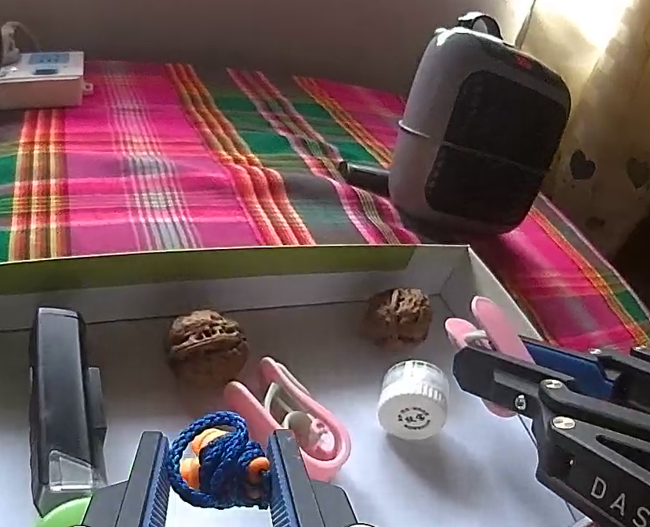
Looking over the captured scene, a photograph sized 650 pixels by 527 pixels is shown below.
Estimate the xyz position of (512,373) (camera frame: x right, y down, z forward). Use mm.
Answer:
(70, 37, 165)

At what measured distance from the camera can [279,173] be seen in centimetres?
30.5

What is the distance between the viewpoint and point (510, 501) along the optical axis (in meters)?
0.176

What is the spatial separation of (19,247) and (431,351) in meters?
0.202

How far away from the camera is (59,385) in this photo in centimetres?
12.2

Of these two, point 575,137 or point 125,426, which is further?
point 575,137

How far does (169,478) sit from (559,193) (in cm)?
81.8

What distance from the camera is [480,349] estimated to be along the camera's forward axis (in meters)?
0.177

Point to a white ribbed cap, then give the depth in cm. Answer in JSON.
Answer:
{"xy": [413, 398], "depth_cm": 17.0}

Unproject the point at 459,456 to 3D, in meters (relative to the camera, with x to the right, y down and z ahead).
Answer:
(0.059, 0.078, 0.186)

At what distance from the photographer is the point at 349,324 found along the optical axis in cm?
22.2

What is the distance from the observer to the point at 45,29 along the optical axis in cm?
41.6

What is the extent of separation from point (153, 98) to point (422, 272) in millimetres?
266

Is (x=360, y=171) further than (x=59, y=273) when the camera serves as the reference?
Yes

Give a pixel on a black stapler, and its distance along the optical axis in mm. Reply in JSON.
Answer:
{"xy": [60, 402], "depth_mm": 118}

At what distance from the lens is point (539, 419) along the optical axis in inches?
5.55

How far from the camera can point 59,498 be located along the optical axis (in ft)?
0.323

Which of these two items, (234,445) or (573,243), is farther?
(573,243)

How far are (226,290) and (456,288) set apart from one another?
0.127 meters
